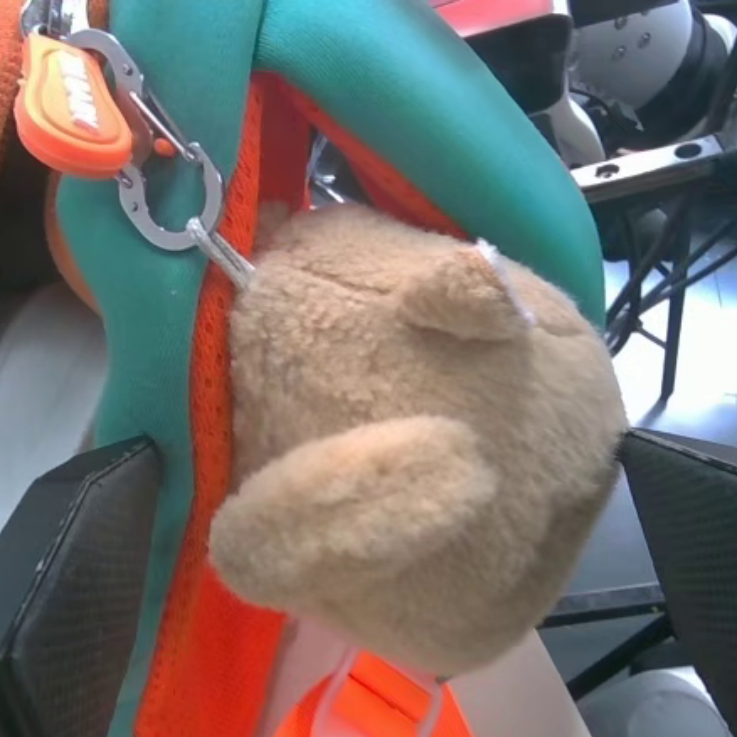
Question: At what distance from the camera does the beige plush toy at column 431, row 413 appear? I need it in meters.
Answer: 0.086

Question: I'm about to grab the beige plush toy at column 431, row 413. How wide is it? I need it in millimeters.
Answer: 56

